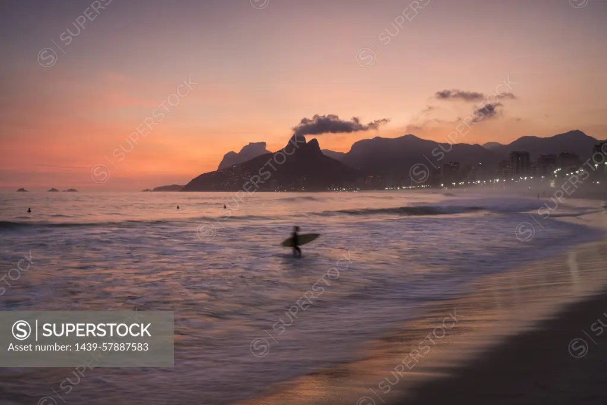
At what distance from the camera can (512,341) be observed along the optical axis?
24.6 ft

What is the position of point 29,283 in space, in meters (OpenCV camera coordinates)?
(-11.12, 3.27, 16.50)

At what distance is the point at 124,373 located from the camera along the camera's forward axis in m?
7.54

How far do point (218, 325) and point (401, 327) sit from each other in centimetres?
472

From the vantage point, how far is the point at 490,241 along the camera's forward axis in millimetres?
30047

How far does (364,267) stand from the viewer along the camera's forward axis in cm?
1994

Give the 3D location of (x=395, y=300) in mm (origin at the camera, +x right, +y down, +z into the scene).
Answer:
(2930, 3137, 12961)

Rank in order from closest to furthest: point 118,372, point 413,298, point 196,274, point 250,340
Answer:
point 118,372, point 250,340, point 413,298, point 196,274

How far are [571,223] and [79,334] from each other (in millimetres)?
45157

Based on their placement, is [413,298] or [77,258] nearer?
[413,298]

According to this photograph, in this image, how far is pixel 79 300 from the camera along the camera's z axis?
44.2ft

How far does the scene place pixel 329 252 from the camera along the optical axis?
2616 cm

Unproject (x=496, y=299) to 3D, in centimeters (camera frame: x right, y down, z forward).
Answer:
(554, 278, 1169)

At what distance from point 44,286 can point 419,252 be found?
63.4 feet

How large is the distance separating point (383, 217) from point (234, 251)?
140 ft

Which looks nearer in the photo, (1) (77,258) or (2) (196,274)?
(2) (196,274)

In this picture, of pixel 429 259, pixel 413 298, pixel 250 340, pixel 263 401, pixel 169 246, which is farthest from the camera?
pixel 169 246

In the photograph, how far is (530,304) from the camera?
10391 millimetres

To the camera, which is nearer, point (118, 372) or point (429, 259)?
point (118, 372)

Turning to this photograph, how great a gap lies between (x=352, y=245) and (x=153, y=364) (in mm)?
22398

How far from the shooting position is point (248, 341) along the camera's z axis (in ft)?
30.9

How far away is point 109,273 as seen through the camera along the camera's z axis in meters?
18.8

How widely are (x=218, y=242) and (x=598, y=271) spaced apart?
82.5 ft
